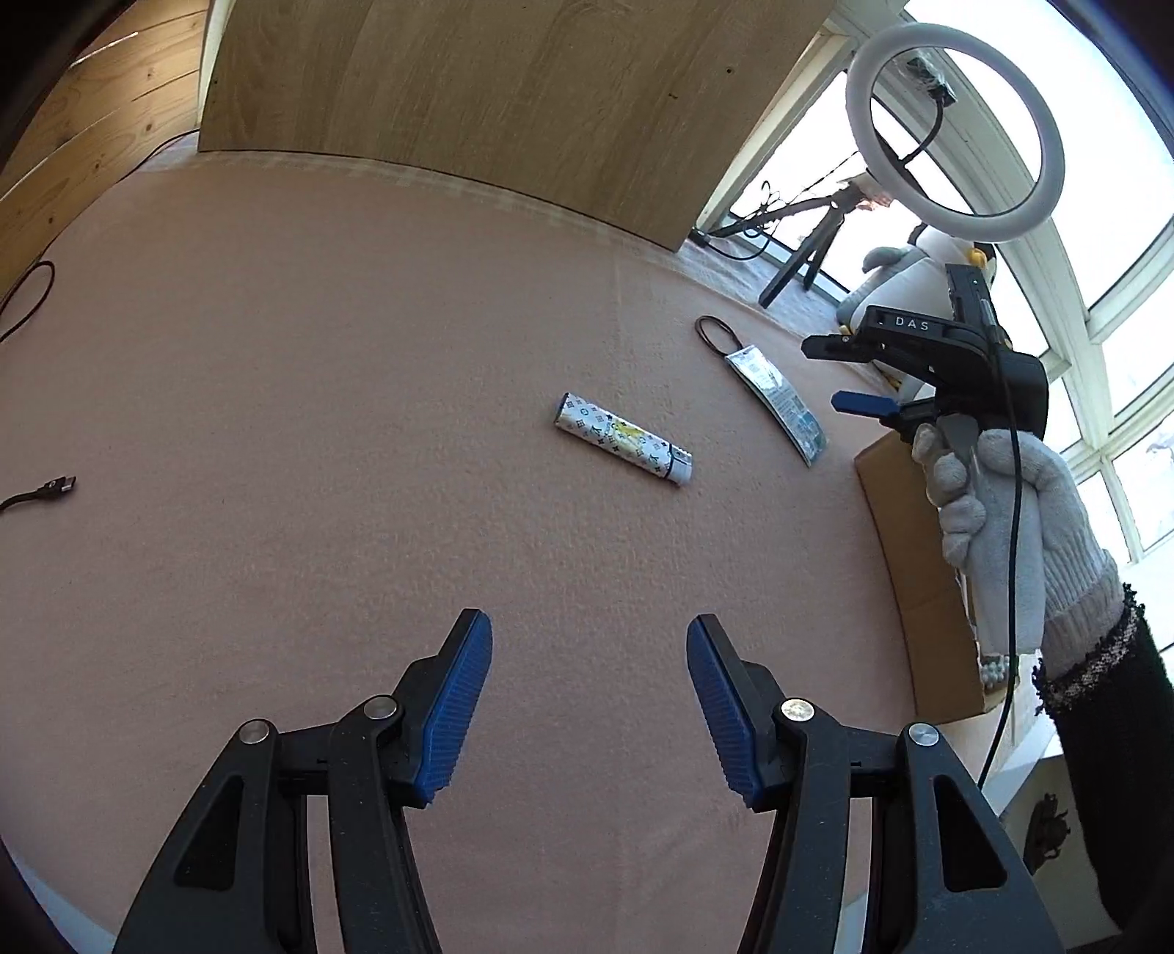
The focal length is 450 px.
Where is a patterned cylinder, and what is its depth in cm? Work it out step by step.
Location: (624, 439)
Opposite edges: (558, 407), (691, 473)
Span in pixels = sqrt((691 - 558)^2 + (473 - 407)^2) = 148 px
Actual span ≈ 8.3 cm
Distance = focal length * actual span / span in pixels = 450 * 8.3 / 148 = 25.2 cm
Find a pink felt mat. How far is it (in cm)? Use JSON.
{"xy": [309, 382], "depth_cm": 18.8}
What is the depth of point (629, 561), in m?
0.219
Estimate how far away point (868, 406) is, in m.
0.300
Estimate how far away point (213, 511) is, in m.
0.143
